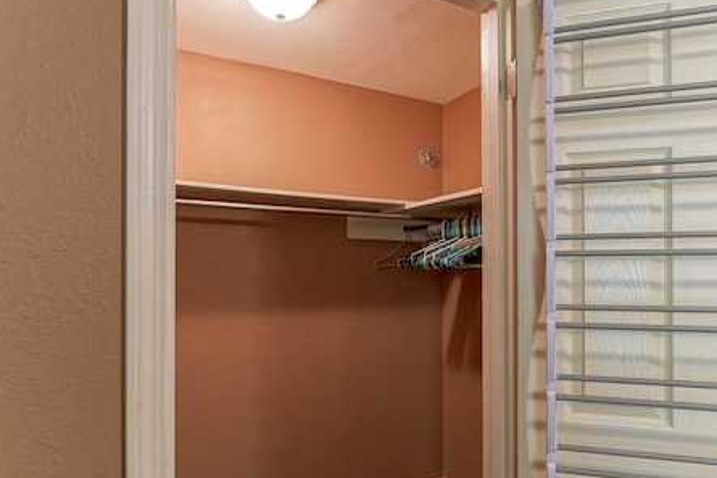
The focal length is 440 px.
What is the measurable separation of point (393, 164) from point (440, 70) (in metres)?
0.65

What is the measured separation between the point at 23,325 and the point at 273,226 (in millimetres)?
1822

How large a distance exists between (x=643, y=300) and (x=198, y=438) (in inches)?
86.0

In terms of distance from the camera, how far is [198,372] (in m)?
2.32

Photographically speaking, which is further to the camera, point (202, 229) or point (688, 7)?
point (202, 229)

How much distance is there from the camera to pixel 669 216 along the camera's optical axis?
0.97 meters

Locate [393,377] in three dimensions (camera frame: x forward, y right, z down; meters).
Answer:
(2.74, 0.24, 0.90)

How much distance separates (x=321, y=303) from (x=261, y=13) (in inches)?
58.4

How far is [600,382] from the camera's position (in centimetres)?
95

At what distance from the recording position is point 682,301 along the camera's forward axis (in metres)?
0.95

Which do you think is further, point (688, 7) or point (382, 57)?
point (382, 57)

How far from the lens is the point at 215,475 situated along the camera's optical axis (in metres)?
2.31

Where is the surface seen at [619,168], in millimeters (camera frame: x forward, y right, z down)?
(1019, 638, -171)

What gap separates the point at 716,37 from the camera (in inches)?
37.9

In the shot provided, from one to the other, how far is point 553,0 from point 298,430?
7.74ft

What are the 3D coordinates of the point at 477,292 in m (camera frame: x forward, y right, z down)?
(2.59, 0.74, 0.33)

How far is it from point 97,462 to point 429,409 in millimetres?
2396

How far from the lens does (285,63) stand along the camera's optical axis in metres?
2.58

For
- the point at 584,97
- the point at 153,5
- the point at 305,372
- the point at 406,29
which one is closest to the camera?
the point at 153,5

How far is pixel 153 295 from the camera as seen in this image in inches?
31.7

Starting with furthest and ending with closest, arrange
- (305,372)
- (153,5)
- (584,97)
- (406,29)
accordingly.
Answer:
(305,372)
(406,29)
(584,97)
(153,5)

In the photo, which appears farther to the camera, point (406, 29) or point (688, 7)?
point (406, 29)

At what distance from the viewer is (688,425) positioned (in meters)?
0.91
